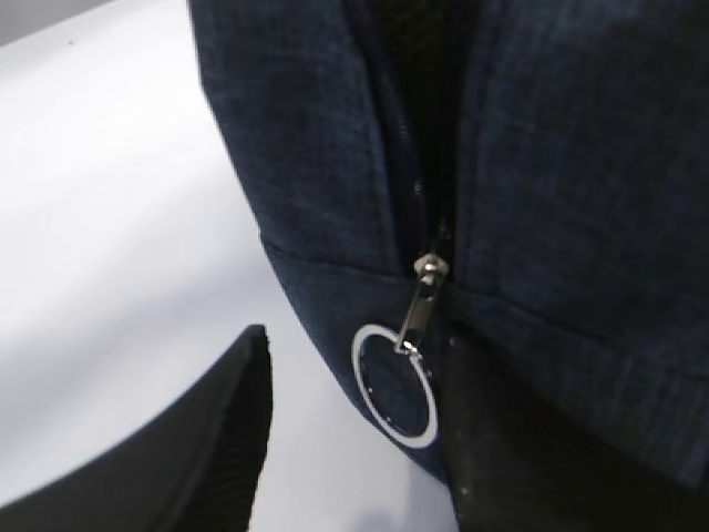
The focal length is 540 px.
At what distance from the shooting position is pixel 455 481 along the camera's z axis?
107 mm

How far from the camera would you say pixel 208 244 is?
28.5 centimetres

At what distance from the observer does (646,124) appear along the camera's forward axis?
69mm

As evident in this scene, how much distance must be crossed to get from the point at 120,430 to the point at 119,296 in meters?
0.078

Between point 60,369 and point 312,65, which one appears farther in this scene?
point 60,369

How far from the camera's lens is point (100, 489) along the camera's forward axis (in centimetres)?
6.4

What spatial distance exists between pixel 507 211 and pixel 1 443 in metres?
0.228

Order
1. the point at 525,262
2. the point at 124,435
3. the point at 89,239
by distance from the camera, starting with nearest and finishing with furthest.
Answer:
the point at 525,262 → the point at 124,435 → the point at 89,239

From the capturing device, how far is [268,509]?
177 millimetres

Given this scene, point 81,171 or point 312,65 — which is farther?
point 81,171

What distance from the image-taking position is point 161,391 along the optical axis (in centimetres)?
22.1

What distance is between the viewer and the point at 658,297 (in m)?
0.083

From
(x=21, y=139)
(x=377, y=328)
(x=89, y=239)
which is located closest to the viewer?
(x=377, y=328)

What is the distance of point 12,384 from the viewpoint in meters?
0.242

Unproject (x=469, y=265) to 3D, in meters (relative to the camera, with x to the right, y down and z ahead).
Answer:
(0.021, 0.004, 0.104)

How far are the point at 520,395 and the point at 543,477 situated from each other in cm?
2.3

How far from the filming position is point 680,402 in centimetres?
9.3

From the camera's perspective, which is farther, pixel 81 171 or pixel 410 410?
pixel 81 171

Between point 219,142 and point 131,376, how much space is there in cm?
17.9

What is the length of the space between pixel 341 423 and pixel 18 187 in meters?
0.304

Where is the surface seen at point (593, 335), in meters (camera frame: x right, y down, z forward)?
(0.041, 0.016, 0.096)

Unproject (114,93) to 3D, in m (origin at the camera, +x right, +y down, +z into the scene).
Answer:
(-0.202, -0.127, 0.457)

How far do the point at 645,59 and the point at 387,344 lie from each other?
85 mm
